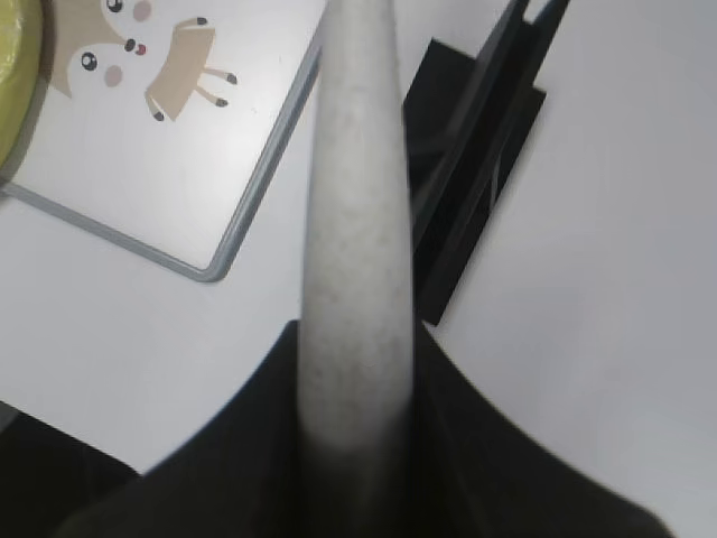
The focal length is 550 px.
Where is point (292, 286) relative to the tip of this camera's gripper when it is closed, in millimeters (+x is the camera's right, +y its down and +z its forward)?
(-41, -2, 223)

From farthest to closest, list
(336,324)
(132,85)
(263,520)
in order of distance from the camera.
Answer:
(132,85) > (336,324) > (263,520)

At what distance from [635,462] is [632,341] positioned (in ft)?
0.250

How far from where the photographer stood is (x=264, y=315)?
345mm

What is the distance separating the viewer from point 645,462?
347mm

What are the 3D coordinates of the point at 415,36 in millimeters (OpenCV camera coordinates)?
(33, -130, 338)

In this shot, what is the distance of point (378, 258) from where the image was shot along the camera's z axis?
0.277ft

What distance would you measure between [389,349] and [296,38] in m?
0.290

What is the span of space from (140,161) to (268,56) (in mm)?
101

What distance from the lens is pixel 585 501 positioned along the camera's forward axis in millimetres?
60

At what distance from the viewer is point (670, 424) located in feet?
1.135

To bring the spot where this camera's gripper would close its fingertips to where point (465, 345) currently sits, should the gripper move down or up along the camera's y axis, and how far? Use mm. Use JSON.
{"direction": "down", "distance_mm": 36}

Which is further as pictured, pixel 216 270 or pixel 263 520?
pixel 216 270

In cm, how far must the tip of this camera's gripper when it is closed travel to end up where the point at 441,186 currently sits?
12.0

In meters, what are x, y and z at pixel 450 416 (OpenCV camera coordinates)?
(0.013, 0.025, 0.081)

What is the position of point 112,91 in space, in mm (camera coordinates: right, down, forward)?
(-150, -95, 335)

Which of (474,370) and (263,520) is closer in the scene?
(263,520)

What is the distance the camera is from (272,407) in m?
0.083

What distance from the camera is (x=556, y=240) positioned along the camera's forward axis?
343mm

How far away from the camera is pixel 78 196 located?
0.339 m

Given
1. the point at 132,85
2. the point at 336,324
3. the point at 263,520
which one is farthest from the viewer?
the point at 132,85

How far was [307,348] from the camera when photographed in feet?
0.285

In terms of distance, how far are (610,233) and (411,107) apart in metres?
0.146

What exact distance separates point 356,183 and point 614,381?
318 millimetres

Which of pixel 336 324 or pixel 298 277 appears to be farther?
pixel 298 277

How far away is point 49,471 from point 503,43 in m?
0.360

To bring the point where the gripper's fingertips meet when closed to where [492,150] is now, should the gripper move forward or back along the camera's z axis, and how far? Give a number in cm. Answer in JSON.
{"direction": "forward", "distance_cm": 9.7}
